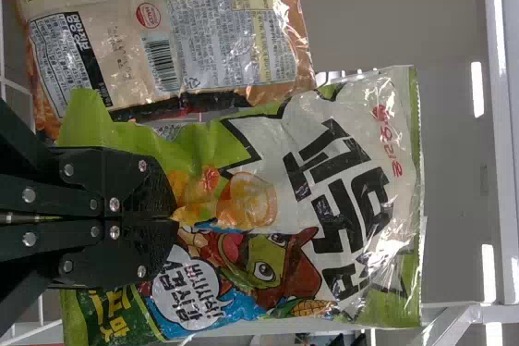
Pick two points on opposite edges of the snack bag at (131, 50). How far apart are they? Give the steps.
Actual size ≈ 19.0 cm
Edge pixels: (27, 68), (303, 23)
Size in pixels = √((303 − 27)² + (68 − 23)²) = 280 px
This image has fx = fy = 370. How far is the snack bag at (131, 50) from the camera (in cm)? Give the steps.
Distance = focal length × actual size ÷ size in pixels = 370 × 19.0 ÷ 280 = 25.1 cm
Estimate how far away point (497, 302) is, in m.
0.299
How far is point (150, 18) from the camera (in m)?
0.238
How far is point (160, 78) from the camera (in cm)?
25.1
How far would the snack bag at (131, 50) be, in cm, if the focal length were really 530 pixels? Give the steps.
Distance = focal length × actual size ÷ size in pixels = 530 × 19.0 ÷ 280 = 36.0 cm
